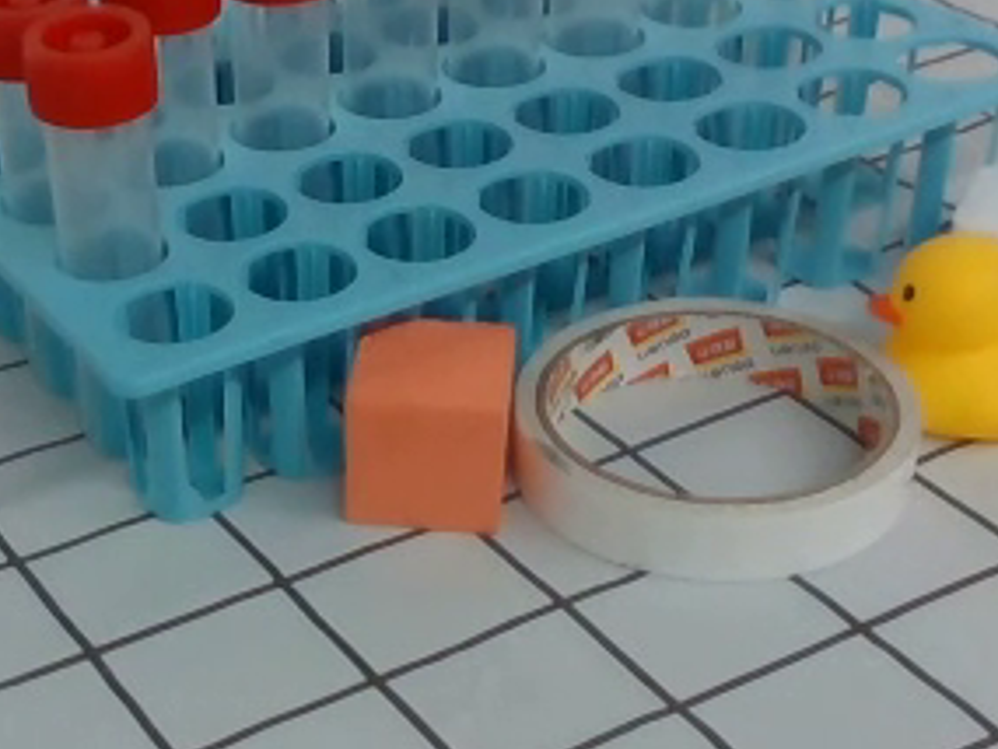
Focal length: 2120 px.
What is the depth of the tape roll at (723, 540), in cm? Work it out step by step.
Actual size ≈ 9.1 cm
Edge pixels: (516, 441), (919, 441)
Size in pixels = 919 - 516 = 403 px
Distance from the camera = focal length · actual size / size in pixels = 2120 · 9.1 / 403 = 47.9 cm
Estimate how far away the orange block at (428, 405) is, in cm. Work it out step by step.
Actual size ≈ 4.8 cm
Edge pixels: (418, 528), (436, 322)
Size in pixels = √((436 - 418)² + (528 - 322)²) = 207 px
Distance from the camera = focal length · actual size / size in pixels = 2120 · 4.8 / 207 = 49.2 cm
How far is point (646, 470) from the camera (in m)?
0.512
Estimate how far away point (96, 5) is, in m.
0.482
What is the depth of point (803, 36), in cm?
58.4
